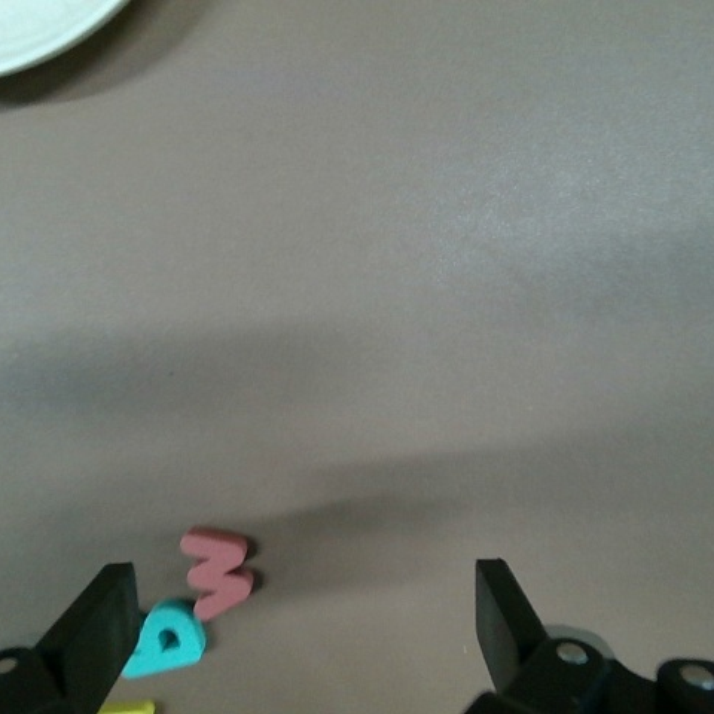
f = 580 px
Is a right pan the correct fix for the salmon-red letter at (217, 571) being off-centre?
No.
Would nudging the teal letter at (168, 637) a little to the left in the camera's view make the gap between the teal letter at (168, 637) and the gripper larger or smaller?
Larger.
